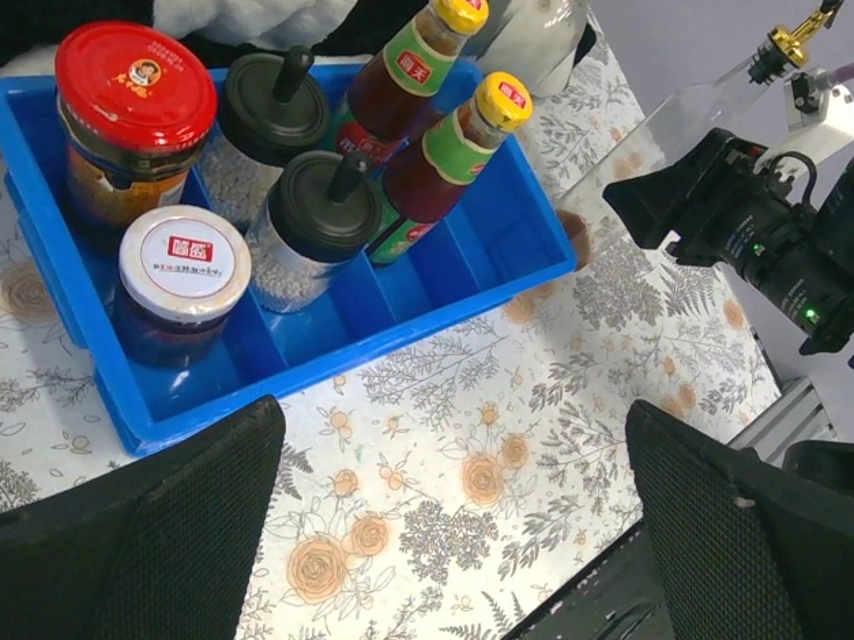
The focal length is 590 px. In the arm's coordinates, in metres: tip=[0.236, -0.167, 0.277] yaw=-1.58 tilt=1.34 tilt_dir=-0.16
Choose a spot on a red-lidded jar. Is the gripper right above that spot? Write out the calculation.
Red-lidded jar: at (135, 85)
Going straight down, the gripper lands at: (221, 514)
Gap right in the picture ≈ -0.098 m
Gap up in the picture ≈ 0.165 m
Picture right, in the arm's axes = (cos(yaw), sin(yaw)) = (cos(-1.58), sin(-1.58)) = (-0.009, -1.000)
Picture up, in the arm's axes = (-sin(yaw), cos(yaw)) = (1.000, -0.009)
Move = gap right × picture right + gap up × picture up = -0.098 × (-0.009, -1.000) + 0.165 × (1.000, -0.009) = (0.166, 0.097) m
Target = tip + move = (0.236, -0.167) + (0.166, 0.097) = (0.402, -0.070) m
Distance to move = √(0.166² + 0.097²) = 0.192 m
Lined up (within 0.02 m)? 0.192 ≥ 0.02, so no
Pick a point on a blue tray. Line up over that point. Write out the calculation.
Blue tray: at (496, 251)
Going straight down, the gripper lands at: (221, 514)
Gap right in the picture ≈ 0.193 m
Gap up in the picture ≈ 0.241 m
Picture right, in the arm's axes = (cos(yaw), sin(yaw)) = (cos(-1.58), sin(-1.58)) = (-0.009, -1.000)
Picture up, in the arm's axes = (-sin(yaw), cos(yaw)) = (1.000, -0.009)
Move = gap right × picture right + gap up × picture up = 0.193 × (-0.009, -1.000) + 0.241 × (1.000, -0.009) = (0.239, -0.195) m
Target = tip + move = (0.236, -0.167) + (0.239, -0.195) = (0.475, -0.362) m
Distance to move = √(0.239² + (-0.195)²) = 0.308 m
Lined up before the move (within 0.02 m)? 0.308 ≥ 0.02, so no
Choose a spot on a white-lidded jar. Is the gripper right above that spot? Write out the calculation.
White-lidded jar: at (183, 258)
Going straight down, the gripper lands at: (221, 514)
Gap right in the picture ≈ -0.059 m
Gap up in the picture ≈ 0.109 m
Picture right, in the arm's axes = (cos(yaw), sin(yaw)) = (cos(-1.58), sin(-1.58)) = (-0.009, -1.000)
Picture up, in the arm's axes = (-sin(yaw), cos(yaw)) = (1.000, -0.009)
Move = gap right × picture right + gap up × picture up = -0.059 × (-0.009, -1.000) + 0.109 × (1.000, -0.009) = (0.110, 0.058) m
Target = tip + move = (0.236, -0.167) + (0.110, 0.058) = (0.346, -0.109) m
Distance to move = √(0.110² + 0.058²) = 0.124 m
Lined up (within 0.02 m)? 0.124 ≥ 0.02, so no
